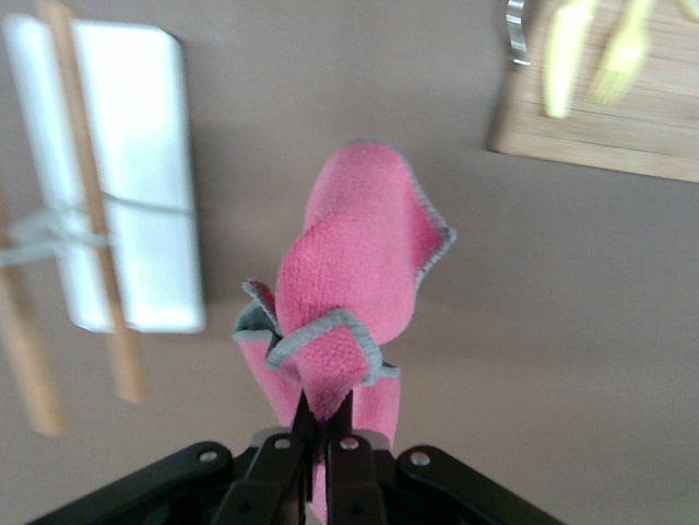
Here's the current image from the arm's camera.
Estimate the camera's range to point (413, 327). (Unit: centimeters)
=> 41.0
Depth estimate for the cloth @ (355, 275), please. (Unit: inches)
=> 5.4
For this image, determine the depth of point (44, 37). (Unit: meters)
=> 0.285
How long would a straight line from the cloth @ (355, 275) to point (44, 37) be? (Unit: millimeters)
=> 301
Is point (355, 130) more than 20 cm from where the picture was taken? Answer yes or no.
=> yes
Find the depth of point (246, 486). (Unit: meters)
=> 0.092
